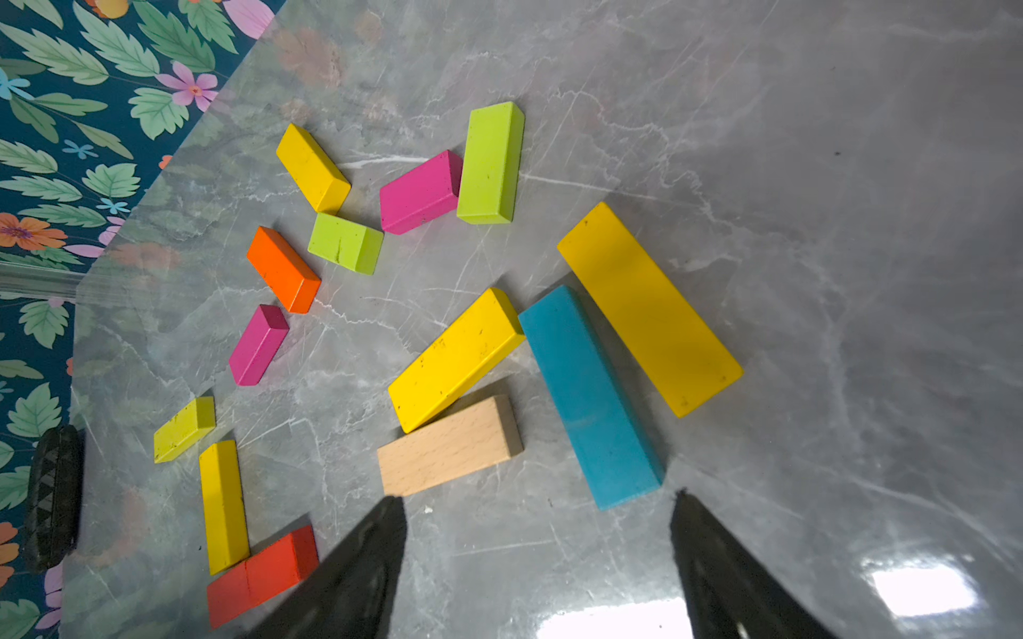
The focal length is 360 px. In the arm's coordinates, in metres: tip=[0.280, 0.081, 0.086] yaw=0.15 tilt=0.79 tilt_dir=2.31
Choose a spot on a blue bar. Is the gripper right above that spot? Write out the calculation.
Blue bar: pixel (589, 395)
Spot straight below the gripper: (599, 466)
Gap right in the image ≈ -0.004 m
Gap up in the image ≈ 0.027 m
Image right, in the arm's axes = (cos(yaw), sin(yaw)) = (cos(0.15), sin(0.15)) = (0.989, 0.149)
Image up, in the arm's axes = (-sin(yaw), cos(yaw)) = (-0.149, 0.989)
Move = gap right × image right + gap up × image up = -0.004 × (0.989, 0.149) + 0.027 × (-0.149, 0.989) = (-0.008, 0.026) m
Goal = tip + move = (0.280, 0.081) + (-0.008, 0.026) = (0.272, 0.107) m
Distance to move = √((-0.008)² + 0.026²) = 0.027 m
Lined up (within 0.02 m)? 0.027 ≥ 0.02, so no
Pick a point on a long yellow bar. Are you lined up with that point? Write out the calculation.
Long yellow bar: pixel (648, 309)
Spot straight below the gripper: (599, 466)
Gap right in the image ≈ 0.022 m
Gap up in the image ≈ 0.061 m
Image right, in the arm's axes = (cos(yaw), sin(yaw)) = (cos(0.15), sin(0.15)) = (0.989, 0.149)
Image up, in the arm's axes = (-sin(yaw), cos(yaw)) = (-0.149, 0.989)
Move = gap right × image right + gap up × image up = 0.022 × (0.989, 0.149) + 0.061 × (-0.149, 0.989) = (0.013, 0.064) m
Goal = tip + move = (0.280, 0.081) + (0.013, 0.064) = (0.293, 0.145) m
Distance to move = √(0.013² + 0.064²) = 0.065 m
Lined up (within 0.02 m)? 0.065 ≥ 0.02, so no
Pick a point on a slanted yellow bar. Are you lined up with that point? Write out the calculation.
Slanted yellow bar: pixel (453, 360)
Spot straight below the gripper: (599, 466)
Gap right in the image ≈ -0.080 m
Gap up in the image ≈ 0.044 m
Image right, in the arm's axes = (cos(yaw), sin(yaw)) = (cos(0.15), sin(0.15)) = (0.989, 0.149)
Image up, in the arm's axes = (-sin(yaw), cos(yaw)) = (-0.149, 0.989)
Move = gap right × image right + gap up × image up = -0.080 × (0.989, 0.149) + 0.044 × (-0.149, 0.989) = (-0.086, 0.032) m
Goal = tip + move = (0.280, 0.081) + (-0.086, 0.032) = (0.194, 0.113) m
Distance to move = √((-0.086)² + 0.032²) = 0.092 m
Lined up (within 0.02 m)? 0.092 ≥ 0.02, so no
